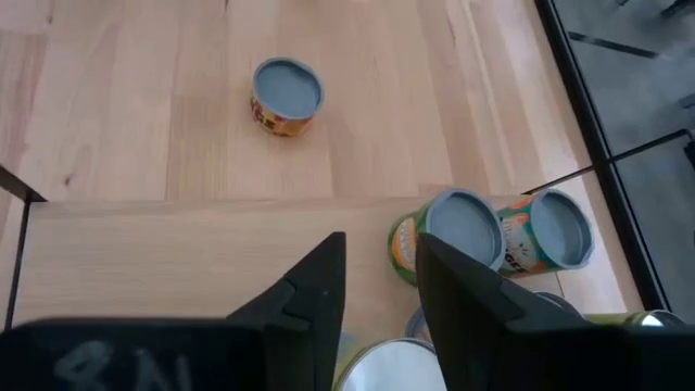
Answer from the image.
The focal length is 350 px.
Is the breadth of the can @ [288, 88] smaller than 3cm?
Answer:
no
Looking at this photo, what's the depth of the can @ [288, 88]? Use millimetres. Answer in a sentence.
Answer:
Measured from the camera, the can @ [288, 88] is 318mm away.
